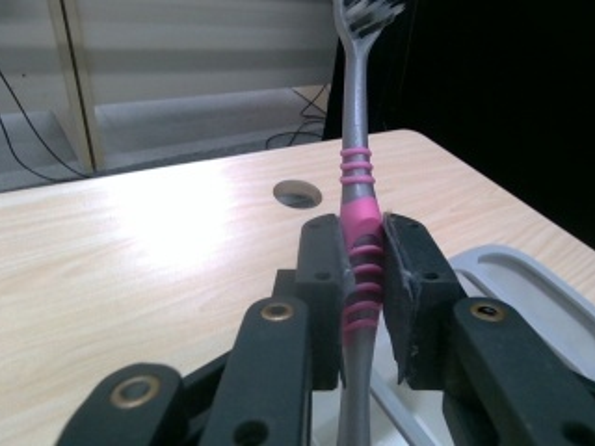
### how far away is the point at (365,173) from the camera in this shot
Round it.
12 cm.

### how far away is the point at (160,32) from the camera in this shot
Round it.
133 cm.

### how far away is the point at (36,183) from the camera in this shot
Round it.
136 cm.

